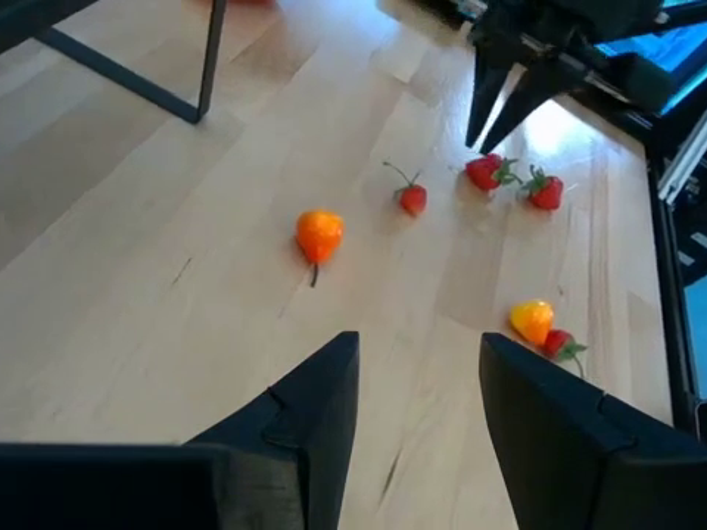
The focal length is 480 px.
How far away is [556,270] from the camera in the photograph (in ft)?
1.405

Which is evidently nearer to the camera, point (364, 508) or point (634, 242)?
point (364, 508)

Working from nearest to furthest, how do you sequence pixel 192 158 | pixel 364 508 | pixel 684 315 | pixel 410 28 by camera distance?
1. pixel 364 508
2. pixel 192 158
3. pixel 684 315
4. pixel 410 28

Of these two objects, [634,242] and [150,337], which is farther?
[634,242]

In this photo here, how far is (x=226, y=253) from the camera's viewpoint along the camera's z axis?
1.017 ft

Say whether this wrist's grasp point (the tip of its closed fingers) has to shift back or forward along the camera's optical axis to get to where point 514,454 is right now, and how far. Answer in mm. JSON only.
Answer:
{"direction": "back", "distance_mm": 25}

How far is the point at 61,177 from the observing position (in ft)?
0.969

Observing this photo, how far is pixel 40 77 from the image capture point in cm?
32.9

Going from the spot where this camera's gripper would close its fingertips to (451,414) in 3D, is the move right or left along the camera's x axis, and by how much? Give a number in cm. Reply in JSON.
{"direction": "right", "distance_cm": 5.0}

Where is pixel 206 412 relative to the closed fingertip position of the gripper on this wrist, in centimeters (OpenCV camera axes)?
(-9.3, 5.9, 14.7)

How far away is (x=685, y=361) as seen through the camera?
0.428 m

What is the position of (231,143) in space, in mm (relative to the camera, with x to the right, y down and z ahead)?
(-91, -91, 361)

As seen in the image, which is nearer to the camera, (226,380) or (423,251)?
(226,380)

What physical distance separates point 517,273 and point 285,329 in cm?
21.7

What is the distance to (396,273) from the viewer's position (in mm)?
355

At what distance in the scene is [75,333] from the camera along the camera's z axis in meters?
0.252

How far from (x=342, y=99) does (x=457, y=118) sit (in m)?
0.131

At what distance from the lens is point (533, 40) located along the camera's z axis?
30.7 cm

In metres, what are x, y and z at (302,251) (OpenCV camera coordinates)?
(-0.035, -0.010, 0.333)

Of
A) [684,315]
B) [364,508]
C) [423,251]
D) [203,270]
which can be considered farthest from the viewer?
[684,315]

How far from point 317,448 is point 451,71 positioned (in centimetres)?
55.4

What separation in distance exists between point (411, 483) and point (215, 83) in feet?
1.082

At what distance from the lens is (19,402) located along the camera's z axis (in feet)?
0.745

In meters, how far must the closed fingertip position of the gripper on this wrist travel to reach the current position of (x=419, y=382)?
0.214

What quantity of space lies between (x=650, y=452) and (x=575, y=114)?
652 millimetres

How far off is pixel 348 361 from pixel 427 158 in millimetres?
380

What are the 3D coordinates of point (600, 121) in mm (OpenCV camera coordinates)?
(335, -195, 632)
